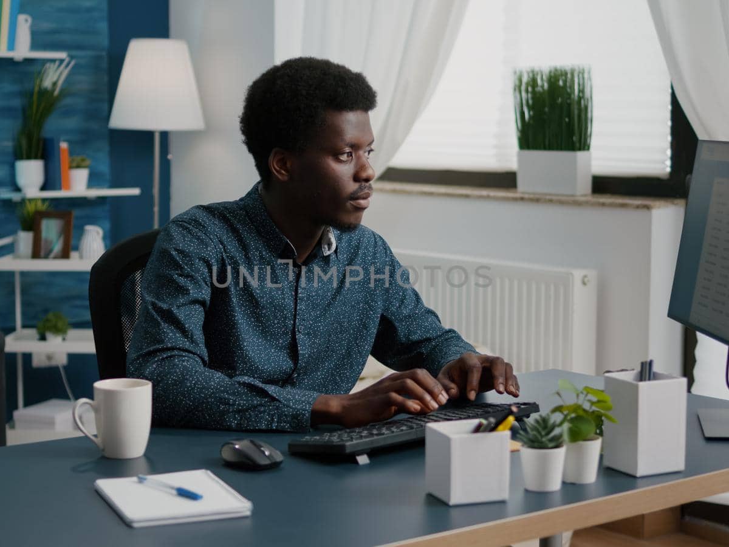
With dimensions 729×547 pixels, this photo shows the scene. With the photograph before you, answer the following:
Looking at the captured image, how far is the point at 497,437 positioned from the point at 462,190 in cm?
252

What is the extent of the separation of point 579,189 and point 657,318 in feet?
1.58

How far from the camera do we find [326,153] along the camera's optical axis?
6.04ft

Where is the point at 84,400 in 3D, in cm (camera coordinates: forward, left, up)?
(155, 40, -18)

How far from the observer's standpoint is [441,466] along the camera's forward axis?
1252mm

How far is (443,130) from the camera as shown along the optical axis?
3.99 meters

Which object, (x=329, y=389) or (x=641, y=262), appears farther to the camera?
(x=641, y=262)

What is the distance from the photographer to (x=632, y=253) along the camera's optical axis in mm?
3161

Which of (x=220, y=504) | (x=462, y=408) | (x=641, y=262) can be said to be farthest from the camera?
(x=641, y=262)

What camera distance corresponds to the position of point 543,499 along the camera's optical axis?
128cm

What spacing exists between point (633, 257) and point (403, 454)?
6.12ft

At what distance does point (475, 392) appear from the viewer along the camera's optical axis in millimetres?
1752

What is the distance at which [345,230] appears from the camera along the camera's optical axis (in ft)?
6.13

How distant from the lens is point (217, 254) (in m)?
1.81

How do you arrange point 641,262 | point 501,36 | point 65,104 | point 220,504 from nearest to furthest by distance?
point 220,504, point 641,262, point 501,36, point 65,104

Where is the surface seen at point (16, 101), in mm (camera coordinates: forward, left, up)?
(4325, 1405, 693)

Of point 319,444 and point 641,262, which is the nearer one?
point 319,444

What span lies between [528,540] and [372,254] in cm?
91

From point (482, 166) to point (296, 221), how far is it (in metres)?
2.04

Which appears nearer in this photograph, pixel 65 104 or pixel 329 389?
pixel 329 389

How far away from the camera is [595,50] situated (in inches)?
135

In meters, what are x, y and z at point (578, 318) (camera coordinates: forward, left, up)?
(3.22, -0.64, -0.14)

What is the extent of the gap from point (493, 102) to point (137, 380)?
8.41 ft
